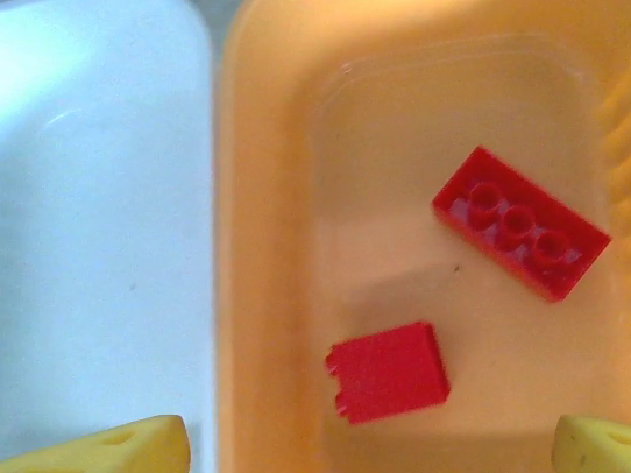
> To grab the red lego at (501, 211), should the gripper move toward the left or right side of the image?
right
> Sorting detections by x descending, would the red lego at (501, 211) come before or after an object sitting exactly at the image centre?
before
